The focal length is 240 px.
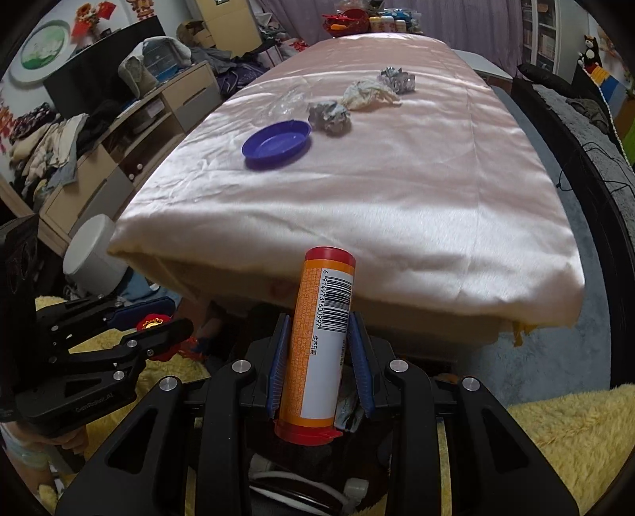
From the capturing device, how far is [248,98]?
382mm

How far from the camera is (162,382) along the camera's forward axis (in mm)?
64

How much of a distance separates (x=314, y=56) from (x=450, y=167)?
63.2 cm

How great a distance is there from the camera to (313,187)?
194 millimetres

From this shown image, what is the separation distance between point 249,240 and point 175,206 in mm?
119

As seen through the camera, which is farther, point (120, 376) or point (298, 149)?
point (298, 149)

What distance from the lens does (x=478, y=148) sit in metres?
0.18

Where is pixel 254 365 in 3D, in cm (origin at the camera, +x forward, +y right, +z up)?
(7.9, -2.2, -3.7)

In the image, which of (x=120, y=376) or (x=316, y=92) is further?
(x=316, y=92)

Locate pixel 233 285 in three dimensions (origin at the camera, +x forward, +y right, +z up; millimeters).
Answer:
(359, -127, -36)

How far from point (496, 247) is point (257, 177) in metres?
0.21

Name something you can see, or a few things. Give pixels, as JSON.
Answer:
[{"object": "ornament", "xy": [153, 324]}]

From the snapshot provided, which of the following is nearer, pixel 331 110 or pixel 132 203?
pixel 331 110

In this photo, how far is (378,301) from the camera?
15.6cm

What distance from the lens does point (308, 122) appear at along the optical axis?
0.27 metres

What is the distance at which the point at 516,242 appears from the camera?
0.12 m

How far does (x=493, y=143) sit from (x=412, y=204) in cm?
14.6

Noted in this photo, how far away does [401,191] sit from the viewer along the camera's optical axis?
6.68 inches
